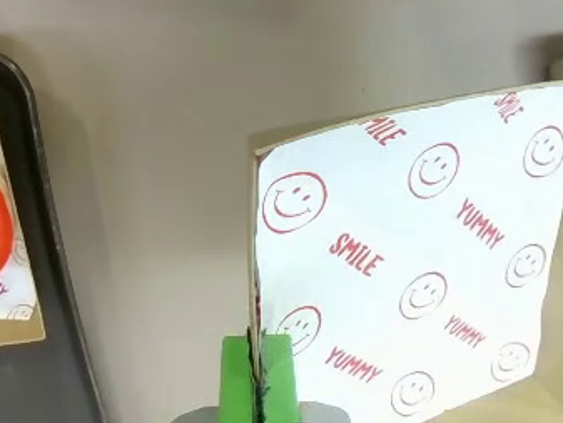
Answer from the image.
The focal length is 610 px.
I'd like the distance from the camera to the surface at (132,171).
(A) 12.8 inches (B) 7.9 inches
(A) 12.8 inches
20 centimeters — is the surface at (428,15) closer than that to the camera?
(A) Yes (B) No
(B) No
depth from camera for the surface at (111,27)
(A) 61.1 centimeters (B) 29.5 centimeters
(B) 29.5 centimeters
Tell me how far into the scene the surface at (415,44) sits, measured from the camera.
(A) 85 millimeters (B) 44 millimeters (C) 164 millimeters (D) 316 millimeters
(D) 316 millimeters
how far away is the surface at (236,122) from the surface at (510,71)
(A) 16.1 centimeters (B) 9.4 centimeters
(A) 16.1 centimeters
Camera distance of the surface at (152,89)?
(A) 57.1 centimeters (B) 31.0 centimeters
(B) 31.0 centimeters
